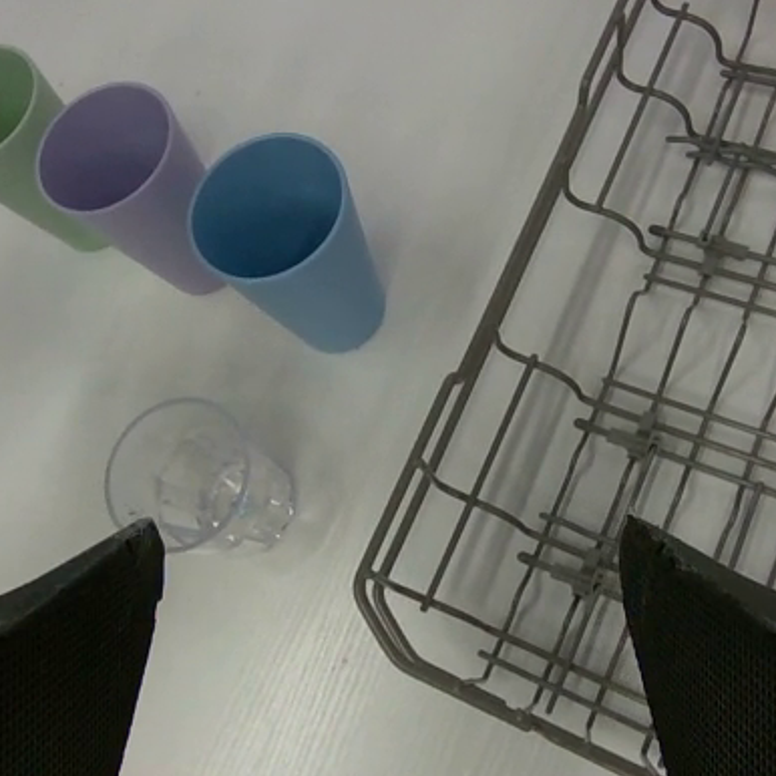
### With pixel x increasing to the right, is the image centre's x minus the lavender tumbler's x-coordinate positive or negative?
positive

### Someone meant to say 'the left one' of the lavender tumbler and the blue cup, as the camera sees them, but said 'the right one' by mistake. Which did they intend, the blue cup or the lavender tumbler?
the lavender tumbler

